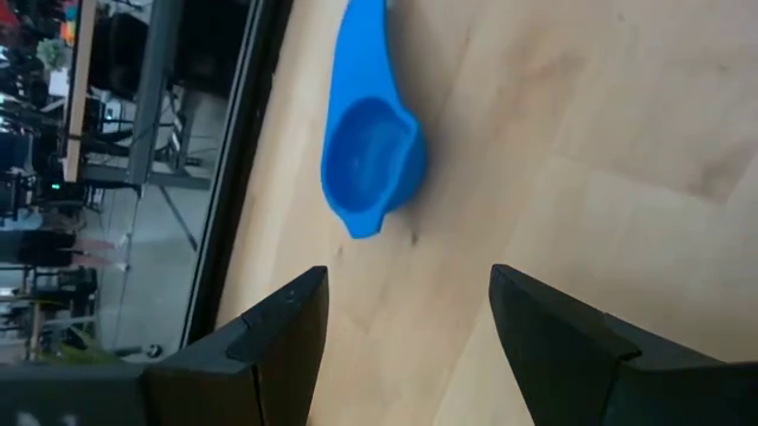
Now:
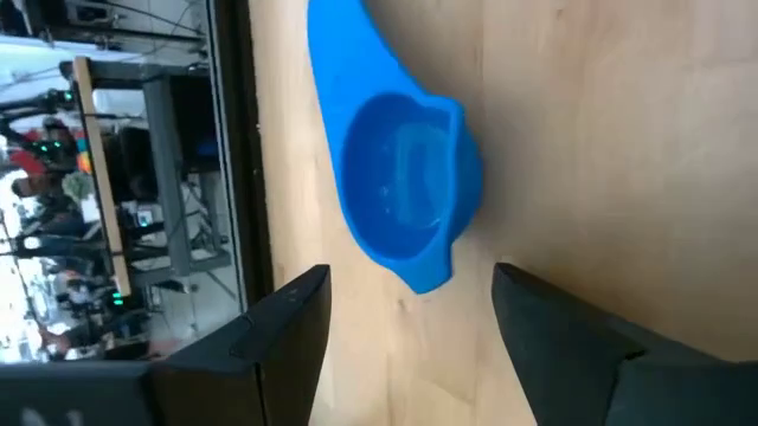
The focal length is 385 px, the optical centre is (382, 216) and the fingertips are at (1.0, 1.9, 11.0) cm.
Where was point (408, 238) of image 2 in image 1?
[359, 200]
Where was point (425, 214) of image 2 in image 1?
[377, 186]
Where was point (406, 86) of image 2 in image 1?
[392, 99]
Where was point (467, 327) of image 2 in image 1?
[380, 273]
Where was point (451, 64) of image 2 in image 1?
[430, 93]
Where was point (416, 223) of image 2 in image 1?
[368, 191]
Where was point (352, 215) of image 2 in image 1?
[326, 175]
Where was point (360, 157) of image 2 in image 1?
[346, 136]
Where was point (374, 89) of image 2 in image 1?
[371, 91]
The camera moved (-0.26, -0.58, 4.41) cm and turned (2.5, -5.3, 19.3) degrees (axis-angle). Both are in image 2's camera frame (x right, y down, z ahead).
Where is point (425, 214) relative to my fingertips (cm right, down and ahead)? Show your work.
Same point in image 1: (377, 186)
Lens distortion: small
Corrected for the turn = (377, 186) rotated by (-2.5, 5.3, -19.3) degrees = (405, 200)
Disparity in x = 405 − 425 = -20 px
Pixels from centre = 405 − 382 = 23 px
Depth = (focal length × move right − pixels from centre × move ahead) ÷ disparity = (385 × (-0.26) − 23 × 4.41) ÷ (-20) = (-100.1 − 101.43) ÷ (-20) = -201.53 ÷ (-20) = 10.1 cm
Right of the camera = (x − centre x) × depth ÷ focal length = (425 − 382) × 10.1 ÷ 385 = 1.1 cm
Down from the camera = (y − centre y) × depth ÷ focal length = (214 − 216) × 10.1 ÷ 385 = -0.1 cm
From the fingertips = (right, down, depth) − fingertips = (1.1, -0.1, 10.1) − (1.0, 1.9, 11.0) = (0.1, -2.0, -0.9) cm
Would closing now pinch that exact spot? no
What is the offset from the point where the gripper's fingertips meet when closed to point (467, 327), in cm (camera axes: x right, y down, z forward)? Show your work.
Same point in image 1: (380, 273)
Lens distortion: small
Corrected for the turn = (380, 273) rotated by (-2.5, 5.3, -19.3) degrees = (437, 282)
Disparity in y = 282 − 327 = -45 px
Pixels from centre = 282 − 216 = 66 px
Depth = (focal length × move down − pixels from centre × move ahead) ÷ disparity = (385 × (-0.58) − 66 × 4.41) ÷ (-45) = (-223.3 − 291.06) ÷ (-45) = -514.36 ÷ (-45) = 11.4 cm
Right of the camera = (x − centre x) × depth ÷ focal length = (467 − 382) × 11.4 ÷ 385 = 2.5 cm
Down from the camera = (y − centre y) × depth ÷ focal length = (327 − 216) × 11.4 ÷ 385 = 3.3 cm
From the fingertips = (right, down, depth) − fingertips = (2.5, 3.3, 11.4) − (1.0, 1.9, 11.0) = (1.5, 1.4, 0.4) cm
Would closing now pinch that exact spot? maybe
